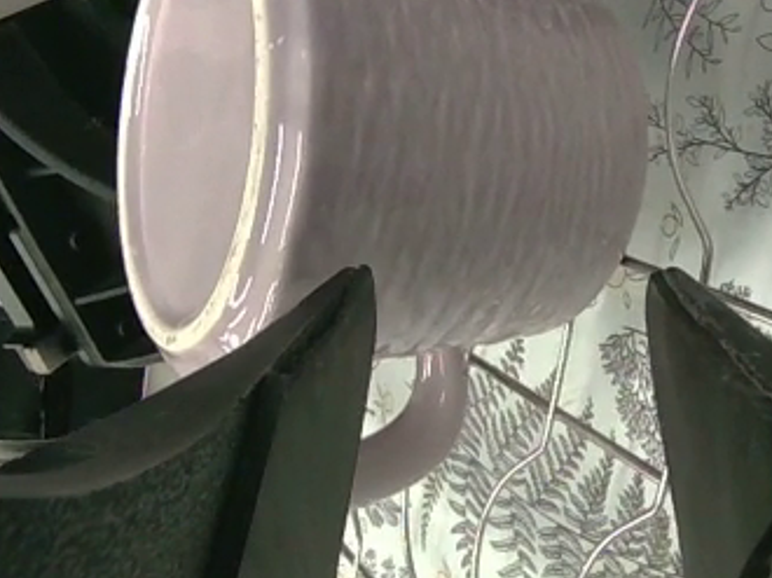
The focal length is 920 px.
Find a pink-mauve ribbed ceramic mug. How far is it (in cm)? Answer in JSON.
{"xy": [359, 90], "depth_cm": 15.2}
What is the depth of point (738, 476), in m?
0.091
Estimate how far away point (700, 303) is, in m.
0.126
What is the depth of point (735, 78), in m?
0.243
